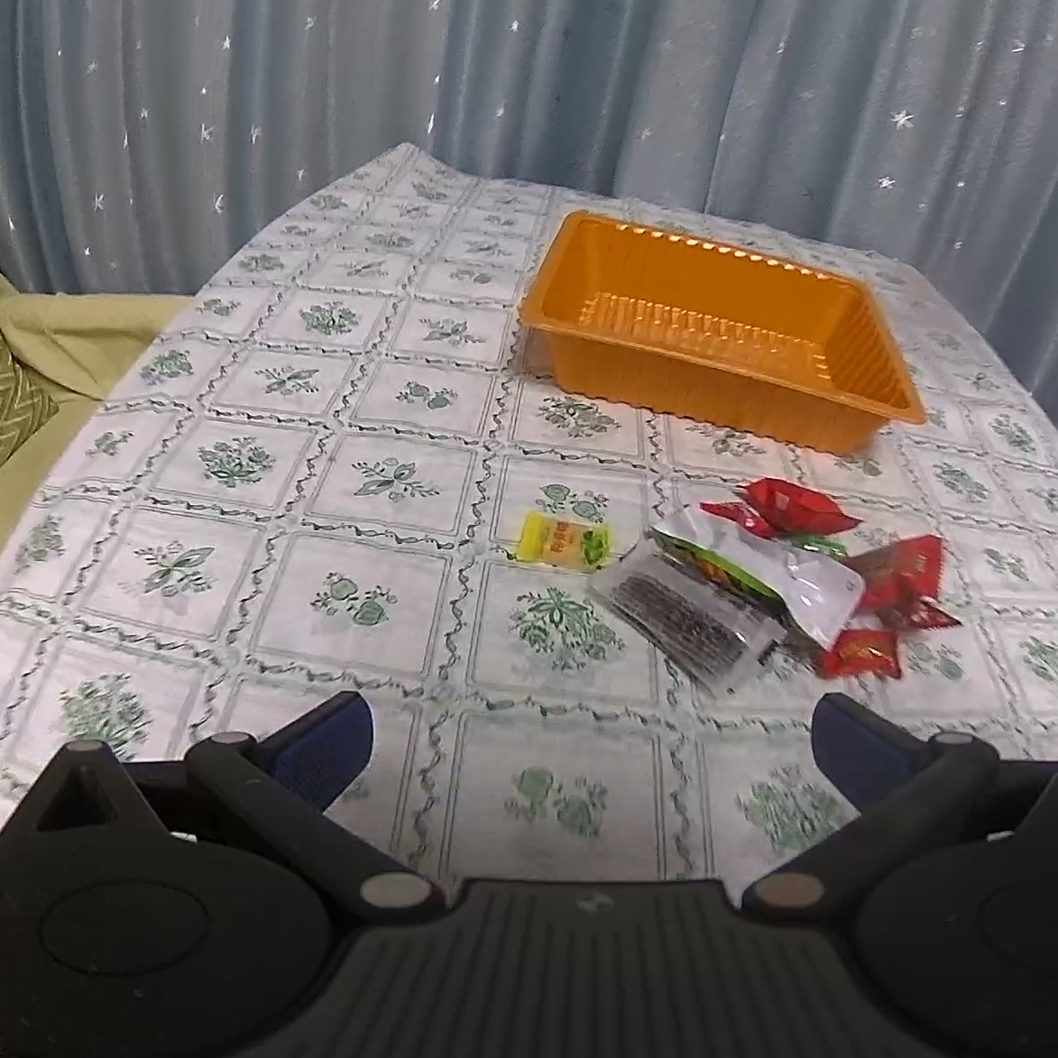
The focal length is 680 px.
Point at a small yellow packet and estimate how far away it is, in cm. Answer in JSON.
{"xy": [547, 539], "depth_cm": 34.6}
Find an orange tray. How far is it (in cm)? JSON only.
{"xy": [713, 332], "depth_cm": 54.8}
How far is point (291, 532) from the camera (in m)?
0.323
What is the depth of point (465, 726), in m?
0.268
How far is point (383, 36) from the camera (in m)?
0.680
